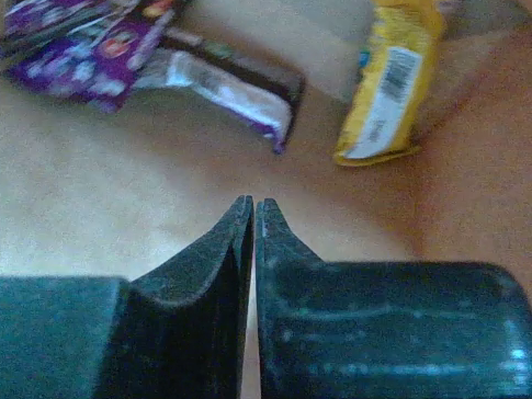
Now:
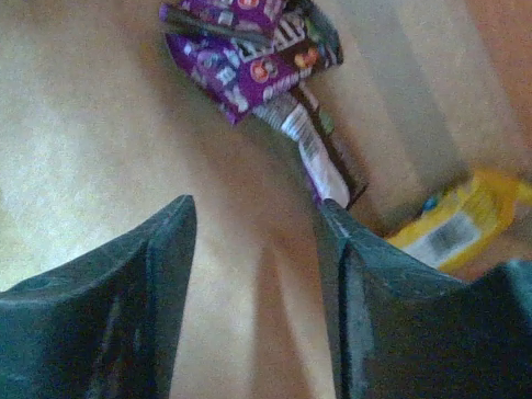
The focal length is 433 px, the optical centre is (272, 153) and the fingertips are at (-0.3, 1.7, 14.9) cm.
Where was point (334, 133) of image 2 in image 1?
[234, 52]
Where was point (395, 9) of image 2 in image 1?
out of view
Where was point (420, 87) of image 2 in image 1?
out of view
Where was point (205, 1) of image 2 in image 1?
[25, 13]
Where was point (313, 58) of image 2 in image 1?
[167, 0]
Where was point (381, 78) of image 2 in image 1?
out of view
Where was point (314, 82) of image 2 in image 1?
[187, 21]
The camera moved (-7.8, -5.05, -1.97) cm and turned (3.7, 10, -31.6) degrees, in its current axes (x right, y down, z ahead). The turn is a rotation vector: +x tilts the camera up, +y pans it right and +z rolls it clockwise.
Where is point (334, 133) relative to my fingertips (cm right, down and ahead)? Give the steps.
Same point in image 1: (234, 52)
Lens distortion: small
Corrected for the turn = (234, 52) rotated by (-3.7, -10, 31.6) degrees = (213, 53)
Parallax in x = 213 − 334 = -121 px
Pixels from centre = 213 − 272 = -59 px
Depth = (focal length × move right − pixels from centre × move ahead) / parallax = (433 × (-7.8) − (-59) × (-1.97)) / (-121) = (-3377.4 − 116.23) / (-121) = -3493.63 / (-121) = 28.9 cm
Right of the camera = (x − centre x) × depth / focal length = (334 − 272) × 28.9 / 433 = 4.1 cm
Down from the camera = (y − centre y) × depth / focal length = (133 − 153) × 28.9 / 433 = -1.3 cm
Offset = (right, down, depth) − fingertips = (4.1, -1.3, 28.9) − (-0.3, 1.7, 14.9) = (4.4, -3.0, 14.0) cm
Is that point where the fingertips would close? no
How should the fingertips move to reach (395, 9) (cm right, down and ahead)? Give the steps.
Same point in image 1: out of view, so can't triangulate
Estimated depth ≈ 27.5 cm
Right of the camera = (x − centre x) × depth / focal length = (395 − 272) × 27.5 / 433 = 7.8 cm
Down from the camera = (y − centre y) × depth / focal length = (9 − 153) × 27.5 / 433 = -9.1 cm
Offset = (right, down, depth) − fingertips = (7.8, -9.1, 27.5) − (-0.3, 1.7, 14.9) = (8.1, -10.8, 12.6) cm
Is that point where the fingertips would close? no
